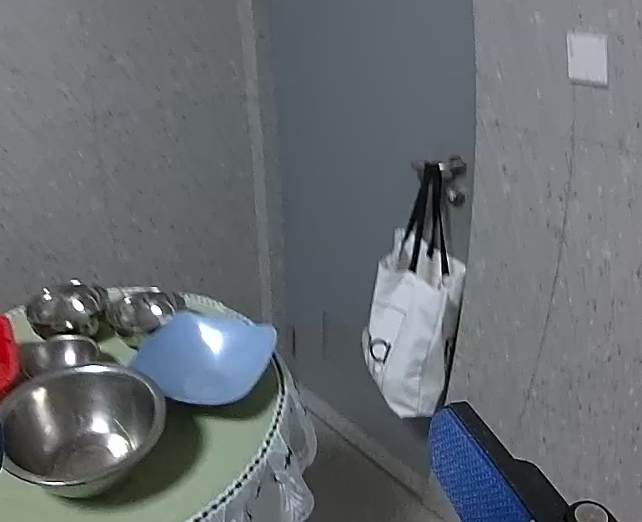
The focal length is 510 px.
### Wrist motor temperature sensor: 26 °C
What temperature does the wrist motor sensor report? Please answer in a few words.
26 °C

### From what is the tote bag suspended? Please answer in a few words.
The door handle

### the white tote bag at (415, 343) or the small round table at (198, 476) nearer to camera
the small round table

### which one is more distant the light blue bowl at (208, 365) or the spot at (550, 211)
the spot at (550, 211)

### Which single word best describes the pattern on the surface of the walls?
Speckled

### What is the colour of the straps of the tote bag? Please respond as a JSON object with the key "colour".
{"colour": "black"}

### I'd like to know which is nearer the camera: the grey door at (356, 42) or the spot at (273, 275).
the grey door at (356, 42)

